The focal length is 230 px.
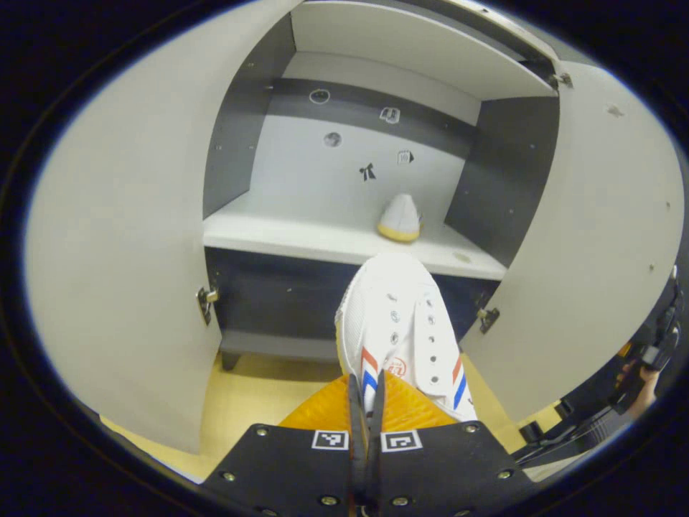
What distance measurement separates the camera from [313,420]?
8.0cm

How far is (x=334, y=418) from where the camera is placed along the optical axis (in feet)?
0.268

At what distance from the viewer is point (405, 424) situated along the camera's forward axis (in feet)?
0.243

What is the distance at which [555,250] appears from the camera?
0.851ft

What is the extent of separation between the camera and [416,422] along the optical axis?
7.4 cm
